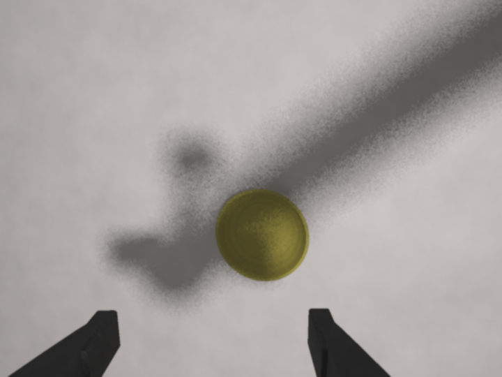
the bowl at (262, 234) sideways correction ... right 3 centimeters
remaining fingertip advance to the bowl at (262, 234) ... 18 centimeters
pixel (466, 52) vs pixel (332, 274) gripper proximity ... pixel (332, 274)
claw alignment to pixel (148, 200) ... left 10 centimeters, then up 2 centimeters
